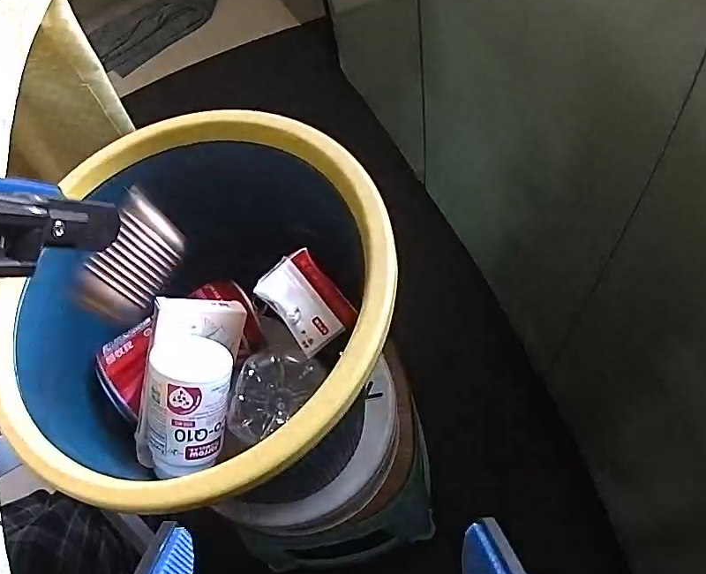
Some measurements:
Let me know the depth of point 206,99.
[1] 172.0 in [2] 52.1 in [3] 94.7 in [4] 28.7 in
[2] 52.1 in
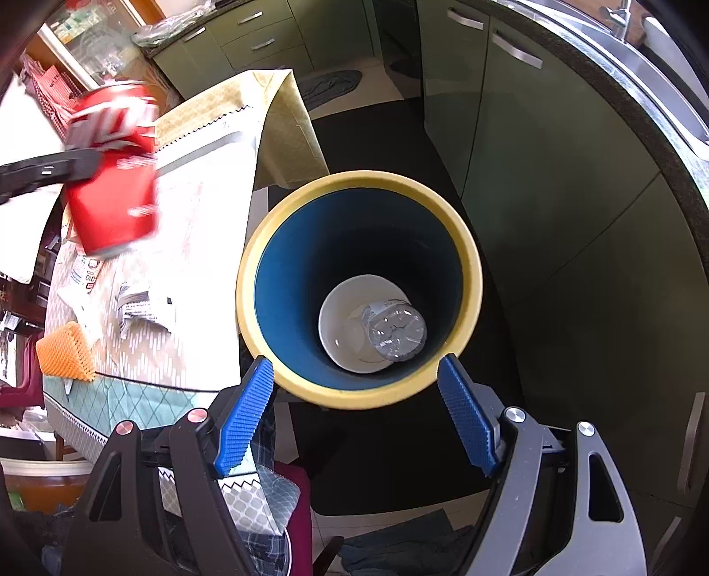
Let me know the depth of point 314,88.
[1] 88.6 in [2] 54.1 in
[2] 54.1 in
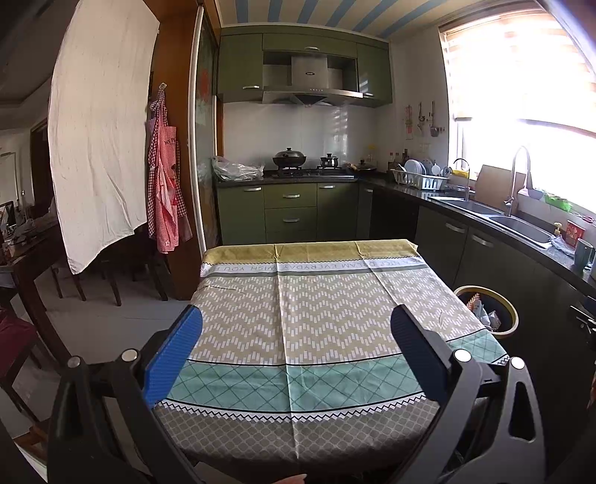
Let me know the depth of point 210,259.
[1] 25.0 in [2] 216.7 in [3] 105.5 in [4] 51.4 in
[1] 25.0 in
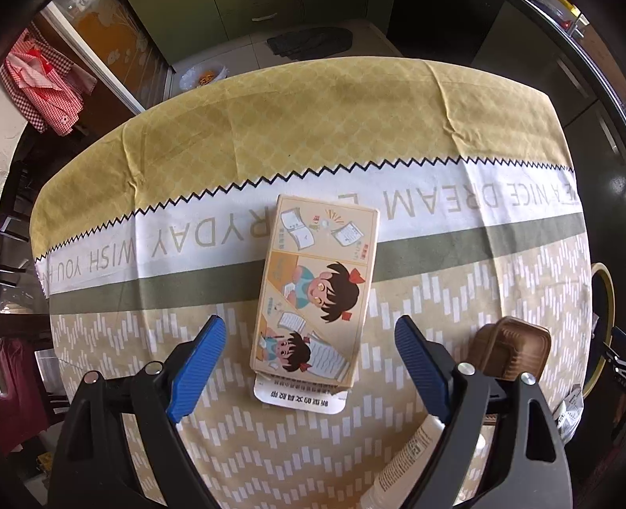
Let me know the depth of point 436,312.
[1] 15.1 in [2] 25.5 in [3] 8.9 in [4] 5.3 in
[4] 5.3 in
